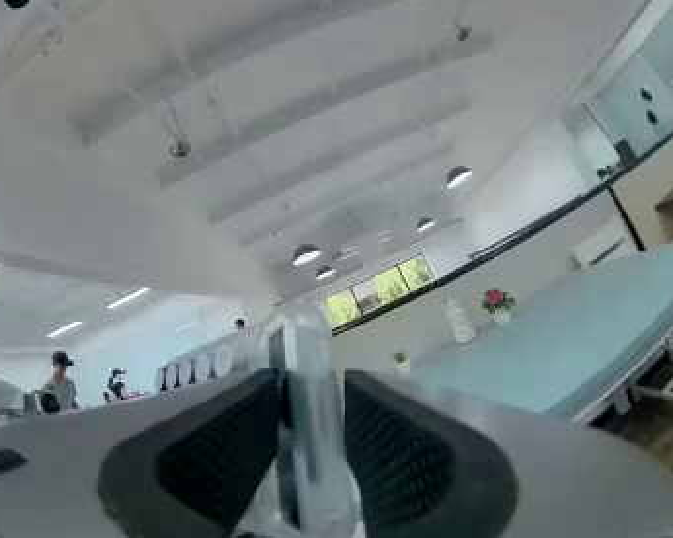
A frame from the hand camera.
1. Find the depth of the calculator @ x=307, y=425. Report lengths in metres. Digits only.
0.11
2. Find the depth of pixel x=568, y=248. Report lengths in metres. Digits only.
1.23
3. Find the depth of pixel x=233, y=264. Report lengths in metres. Digits only.
5.11
4. Find the depth of pixel x=371, y=115. Report lengths in metres. Digits only.
4.06
5. Find the depth of pixel x=168, y=336. Report lengths in metres. Digits only.
5.07
6. Find the depth of pixel x=537, y=90. Report lengths in metres. Digits only.
3.36
7. How far is pixel x=199, y=133 from me, looking through this camera? Report lengths in metres. Digits only.
2.97
